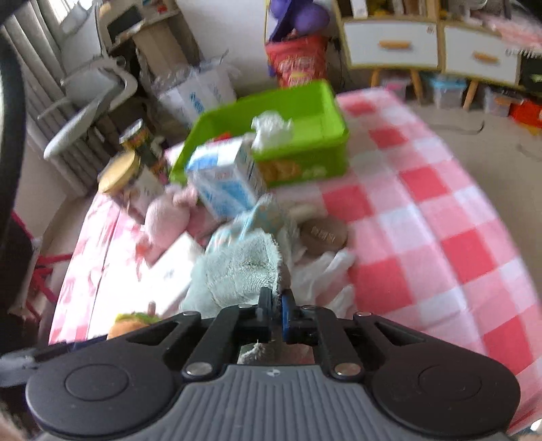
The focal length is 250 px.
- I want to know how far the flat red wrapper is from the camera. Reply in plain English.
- No flat red wrapper in view, so I can't say.
- At which pixel can you see the brown round compact, and how far away, in cm?
- column 324, row 234, 26.8 cm
